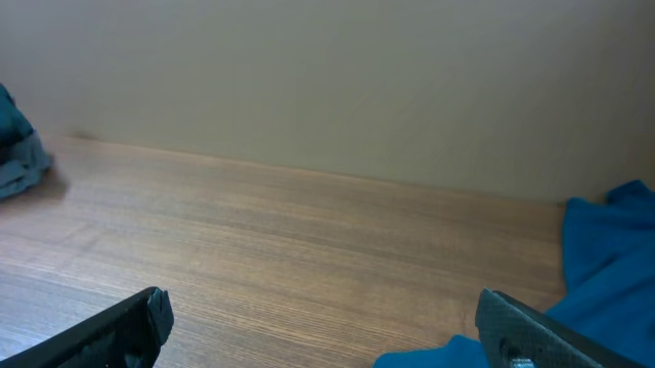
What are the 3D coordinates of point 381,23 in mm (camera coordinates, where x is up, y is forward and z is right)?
(247, 510, 87)

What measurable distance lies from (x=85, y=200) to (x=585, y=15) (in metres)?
0.77

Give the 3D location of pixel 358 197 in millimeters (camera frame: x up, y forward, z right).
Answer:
(-25, 555, 57)

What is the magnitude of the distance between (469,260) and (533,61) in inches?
12.27

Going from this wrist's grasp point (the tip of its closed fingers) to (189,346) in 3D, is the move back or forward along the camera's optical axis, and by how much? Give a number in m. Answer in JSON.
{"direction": "forward", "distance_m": 0.194}

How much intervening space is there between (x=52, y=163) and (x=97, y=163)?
0.257ft

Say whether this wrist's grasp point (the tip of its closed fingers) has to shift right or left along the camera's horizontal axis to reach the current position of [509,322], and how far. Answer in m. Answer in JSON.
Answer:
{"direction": "right", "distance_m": 0.046}

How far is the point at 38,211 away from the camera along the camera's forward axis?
1.532 ft

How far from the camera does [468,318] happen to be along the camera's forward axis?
33.4 centimetres

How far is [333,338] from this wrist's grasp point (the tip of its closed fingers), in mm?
237

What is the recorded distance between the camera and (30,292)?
333 mm

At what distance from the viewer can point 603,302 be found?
13.35 inches

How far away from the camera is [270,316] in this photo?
32.4 cm

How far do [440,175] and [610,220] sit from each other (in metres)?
0.25

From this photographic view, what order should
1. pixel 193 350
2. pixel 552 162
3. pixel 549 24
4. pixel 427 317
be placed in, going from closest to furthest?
pixel 193 350 → pixel 427 317 → pixel 549 24 → pixel 552 162

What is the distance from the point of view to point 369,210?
1.712ft

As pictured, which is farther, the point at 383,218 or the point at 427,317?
the point at 383,218

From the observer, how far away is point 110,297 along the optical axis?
33.3cm

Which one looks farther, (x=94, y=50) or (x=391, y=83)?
(x=94, y=50)

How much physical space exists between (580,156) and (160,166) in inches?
28.84

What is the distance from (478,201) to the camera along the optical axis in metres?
0.56

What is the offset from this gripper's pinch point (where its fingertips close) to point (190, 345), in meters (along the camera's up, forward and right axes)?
(-0.108, 0.195, -0.117)

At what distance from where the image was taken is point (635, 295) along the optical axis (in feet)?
1.12

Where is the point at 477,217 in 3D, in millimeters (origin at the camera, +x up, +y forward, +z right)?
(-54, 516, 238)

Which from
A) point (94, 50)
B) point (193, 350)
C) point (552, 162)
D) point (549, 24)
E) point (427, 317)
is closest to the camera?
point (193, 350)

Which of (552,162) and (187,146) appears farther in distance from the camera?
(187,146)

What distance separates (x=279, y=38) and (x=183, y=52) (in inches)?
7.41
